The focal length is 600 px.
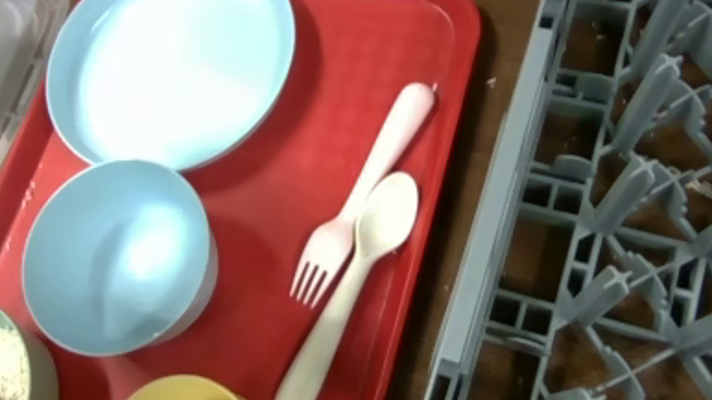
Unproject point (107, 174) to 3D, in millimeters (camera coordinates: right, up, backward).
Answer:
(-151, 16, -357)

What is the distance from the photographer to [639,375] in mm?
309

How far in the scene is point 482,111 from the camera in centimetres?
38.5

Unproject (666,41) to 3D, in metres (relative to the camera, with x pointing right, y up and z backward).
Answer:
(0.179, 0.091, -0.363)

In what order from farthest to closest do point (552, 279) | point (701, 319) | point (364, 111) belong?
point (364, 111) → point (552, 279) → point (701, 319)

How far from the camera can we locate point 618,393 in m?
0.307

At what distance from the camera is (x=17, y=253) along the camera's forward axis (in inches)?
15.70

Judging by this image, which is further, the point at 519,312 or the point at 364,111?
the point at 364,111

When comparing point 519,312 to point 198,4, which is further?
point 198,4

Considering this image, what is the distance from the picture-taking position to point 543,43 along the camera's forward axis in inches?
11.19

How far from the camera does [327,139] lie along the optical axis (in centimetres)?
39.3

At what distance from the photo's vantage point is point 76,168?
415 mm

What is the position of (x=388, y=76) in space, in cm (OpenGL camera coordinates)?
(2.1, 8.0, -40.2)

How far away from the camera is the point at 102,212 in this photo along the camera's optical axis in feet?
1.229

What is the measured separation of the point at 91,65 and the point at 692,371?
1.425ft

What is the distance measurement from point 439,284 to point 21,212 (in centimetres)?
29.5

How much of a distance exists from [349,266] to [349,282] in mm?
13

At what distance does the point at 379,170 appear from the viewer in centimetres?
37.2

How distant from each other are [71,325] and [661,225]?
341mm

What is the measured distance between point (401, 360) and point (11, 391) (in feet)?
0.778

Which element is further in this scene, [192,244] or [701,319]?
[192,244]

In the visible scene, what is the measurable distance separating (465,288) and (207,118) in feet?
0.779

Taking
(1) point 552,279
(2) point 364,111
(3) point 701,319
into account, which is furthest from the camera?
(2) point 364,111
